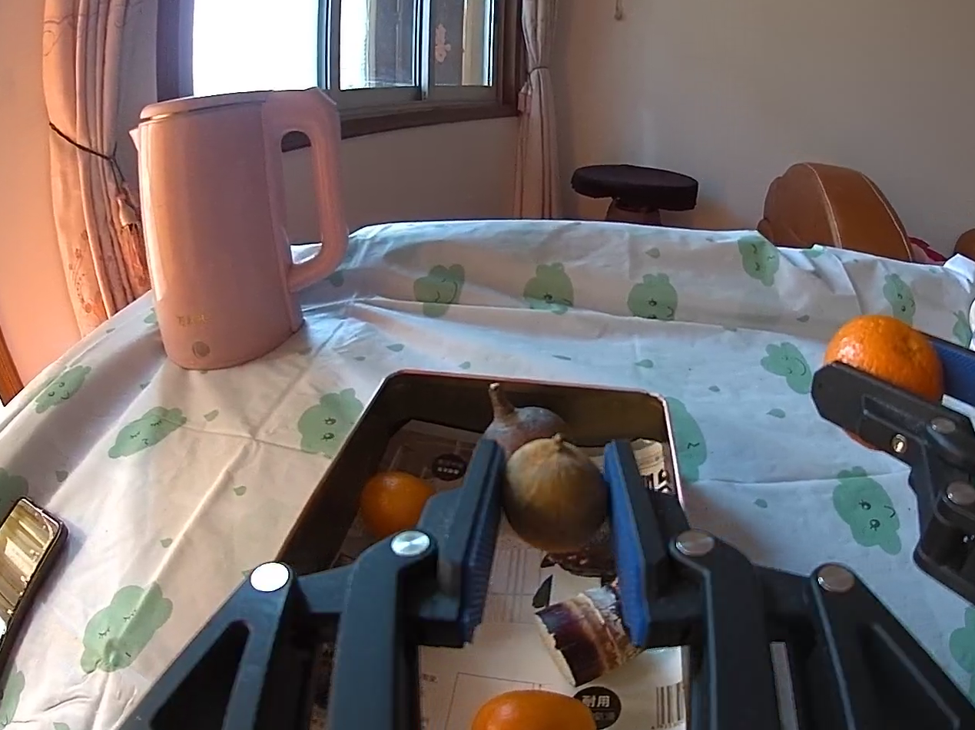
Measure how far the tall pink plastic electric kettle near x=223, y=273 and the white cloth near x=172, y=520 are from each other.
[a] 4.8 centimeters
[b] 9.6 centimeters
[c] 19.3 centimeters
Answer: [c] 19.3 centimeters
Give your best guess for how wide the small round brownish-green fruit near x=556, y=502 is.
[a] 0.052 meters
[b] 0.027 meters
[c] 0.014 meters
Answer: [b] 0.027 meters
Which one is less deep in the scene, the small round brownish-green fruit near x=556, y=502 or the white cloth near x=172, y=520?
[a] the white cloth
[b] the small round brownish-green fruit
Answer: [b] the small round brownish-green fruit
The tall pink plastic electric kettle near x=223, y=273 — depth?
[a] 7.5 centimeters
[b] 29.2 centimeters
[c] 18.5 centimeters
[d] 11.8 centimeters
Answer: [b] 29.2 centimeters
